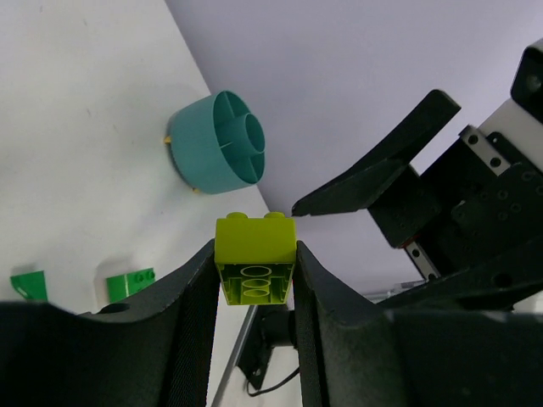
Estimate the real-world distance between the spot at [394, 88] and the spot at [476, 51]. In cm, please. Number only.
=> 13.1
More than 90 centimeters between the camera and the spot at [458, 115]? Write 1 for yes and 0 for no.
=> 0
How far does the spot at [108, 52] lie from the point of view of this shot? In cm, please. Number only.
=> 42.7
